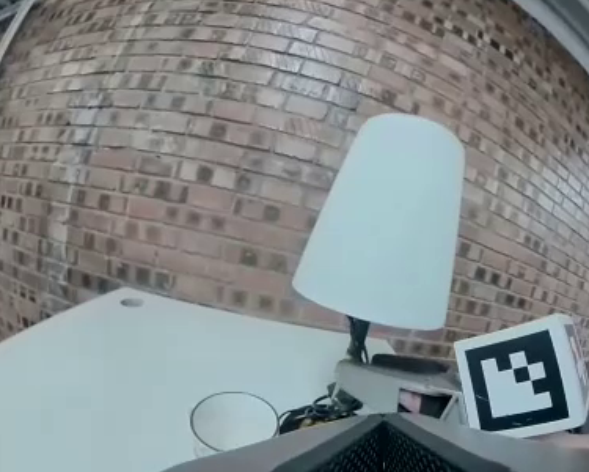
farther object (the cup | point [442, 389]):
The cup
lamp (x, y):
[385, 221]
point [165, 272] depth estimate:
0.676 m
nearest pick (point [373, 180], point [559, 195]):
Point [373, 180]
